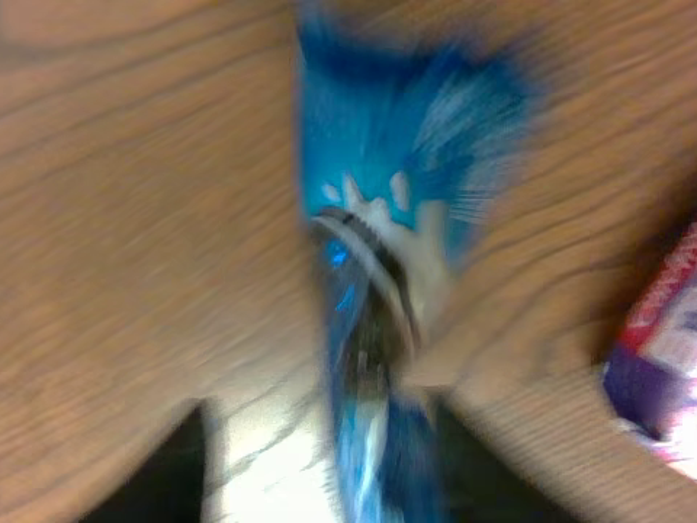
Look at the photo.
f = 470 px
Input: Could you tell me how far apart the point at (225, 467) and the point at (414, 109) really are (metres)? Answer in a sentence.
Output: Between the point at (225, 467) and the point at (414, 109), the distance is 0.207 metres.
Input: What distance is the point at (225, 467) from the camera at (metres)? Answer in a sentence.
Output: From where the picture was taken, the point at (225, 467) is about 0.248 metres away.
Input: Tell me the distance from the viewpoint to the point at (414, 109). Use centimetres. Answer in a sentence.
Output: The distance between the lens and the point at (414, 109) is 22.4 centimetres.
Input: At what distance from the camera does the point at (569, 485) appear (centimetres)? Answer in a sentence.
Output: Measured from the camera, the point at (569, 485) is 25.0 centimetres away.
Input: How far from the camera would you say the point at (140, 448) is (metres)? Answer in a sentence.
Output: Seen from the camera, the point at (140, 448) lies at a depth of 0.246 metres.
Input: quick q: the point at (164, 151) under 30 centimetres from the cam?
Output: yes
